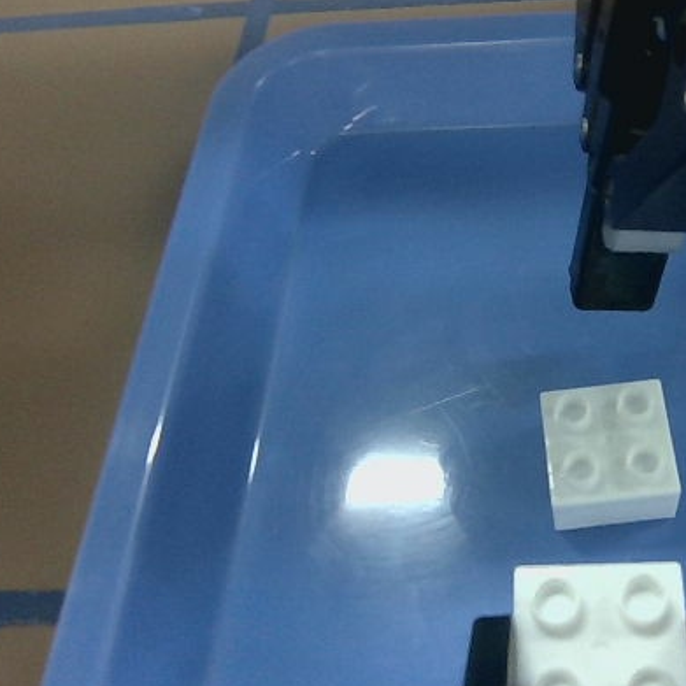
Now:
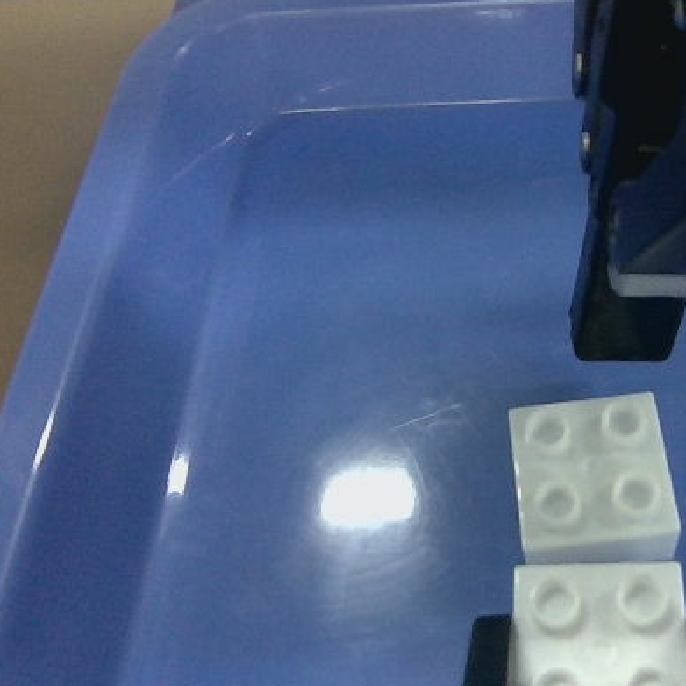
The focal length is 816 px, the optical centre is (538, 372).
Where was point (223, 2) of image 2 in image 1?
[290, 40]
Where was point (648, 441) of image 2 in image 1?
[655, 418]
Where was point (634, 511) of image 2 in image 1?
[643, 475]
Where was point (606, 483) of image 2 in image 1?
[620, 453]
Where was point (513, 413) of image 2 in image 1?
[543, 395]
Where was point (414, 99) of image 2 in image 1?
[454, 120]
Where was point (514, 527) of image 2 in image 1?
[544, 488]
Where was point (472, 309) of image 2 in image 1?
[507, 306]
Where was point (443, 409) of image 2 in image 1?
[483, 392]
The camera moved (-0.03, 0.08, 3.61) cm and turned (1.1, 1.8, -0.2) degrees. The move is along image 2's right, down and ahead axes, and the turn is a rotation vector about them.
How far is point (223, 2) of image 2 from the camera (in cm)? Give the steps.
In image 1: (290, 40)
Lens distortion: small
Corrected for the turn = (290, 40) rotated by (-1.1, -1.8, 0.2) degrees = (265, 54)
Shift in y = 54 − 2 = 52 px
Pixels from centre = 54 − 372 = -318 px
Depth = (focal length × move down − pixels from centre × move ahead) ÷ shift = (816 × 0.08 − (-318) × 3.61) ÷ 52 = (65.28 − (-1147.98)) ÷ 52 = 1213.26 ÷ 52 = 23.3 cm
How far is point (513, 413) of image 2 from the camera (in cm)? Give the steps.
In image 1: (543, 395)
Lens distortion: small
Corrected for the turn = (543, 395) rotated by (-1.1, -1.8, 0.2) degrees = (517, 411)
Shift in x = 517 − 513 = 4 px, too small to triangulate
Depth by eye ≈ 17.4 cm
